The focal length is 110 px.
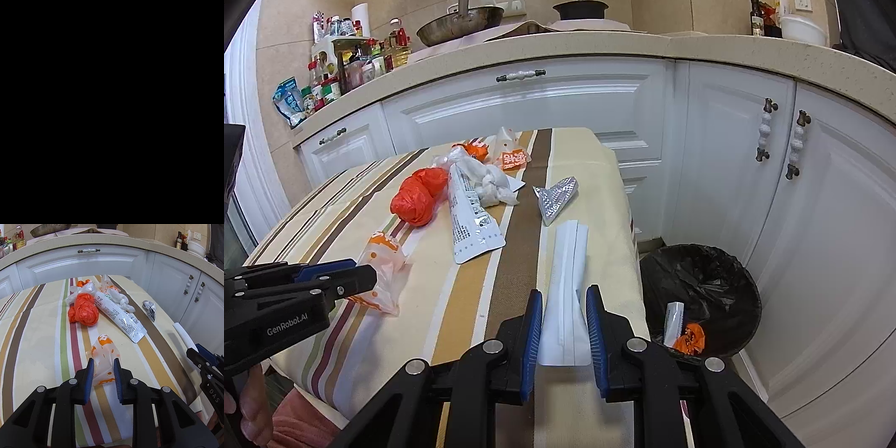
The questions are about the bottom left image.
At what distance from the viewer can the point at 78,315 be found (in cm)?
16.9

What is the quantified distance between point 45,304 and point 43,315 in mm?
55

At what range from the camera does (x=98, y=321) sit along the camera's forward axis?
8.37 inches

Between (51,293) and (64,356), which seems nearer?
(64,356)

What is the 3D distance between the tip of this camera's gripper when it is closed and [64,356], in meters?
0.070

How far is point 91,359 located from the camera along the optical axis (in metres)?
0.114

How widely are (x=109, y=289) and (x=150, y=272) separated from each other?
616 mm

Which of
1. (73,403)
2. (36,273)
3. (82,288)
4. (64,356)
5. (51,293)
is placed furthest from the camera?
(36,273)

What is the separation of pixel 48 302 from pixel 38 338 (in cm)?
14.0

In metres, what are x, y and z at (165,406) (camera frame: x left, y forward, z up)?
(-0.037, 0.053, -0.046)

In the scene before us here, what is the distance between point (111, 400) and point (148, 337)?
5.15 inches

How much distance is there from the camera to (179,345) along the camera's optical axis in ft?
0.613

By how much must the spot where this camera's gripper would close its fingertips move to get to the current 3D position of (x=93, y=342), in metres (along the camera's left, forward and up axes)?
(0.022, 0.047, 0.024)

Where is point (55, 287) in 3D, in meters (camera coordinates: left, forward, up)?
(0.208, 0.328, 0.182)

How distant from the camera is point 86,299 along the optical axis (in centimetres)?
19.4

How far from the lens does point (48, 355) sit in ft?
0.497

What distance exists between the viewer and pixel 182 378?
0.139m

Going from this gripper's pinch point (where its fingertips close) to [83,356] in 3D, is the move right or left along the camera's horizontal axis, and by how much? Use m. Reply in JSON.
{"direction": "left", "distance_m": 0.034}

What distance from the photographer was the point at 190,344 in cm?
15.0

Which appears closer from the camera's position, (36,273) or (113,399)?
(113,399)

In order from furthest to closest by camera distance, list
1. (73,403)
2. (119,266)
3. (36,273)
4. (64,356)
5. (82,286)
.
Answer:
(119,266) → (36,273) → (82,286) → (64,356) → (73,403)

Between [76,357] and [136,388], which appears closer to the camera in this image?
[136,388]

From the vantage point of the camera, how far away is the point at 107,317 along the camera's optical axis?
0.224 metres

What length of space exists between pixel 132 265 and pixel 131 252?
92mm

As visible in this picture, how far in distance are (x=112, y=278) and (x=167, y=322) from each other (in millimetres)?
296

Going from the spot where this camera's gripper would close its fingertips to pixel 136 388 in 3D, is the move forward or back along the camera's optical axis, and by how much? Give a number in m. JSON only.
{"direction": "back", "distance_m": 0.059}

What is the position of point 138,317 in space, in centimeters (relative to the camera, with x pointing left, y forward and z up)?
(-5.9, 23.0, 4.0)
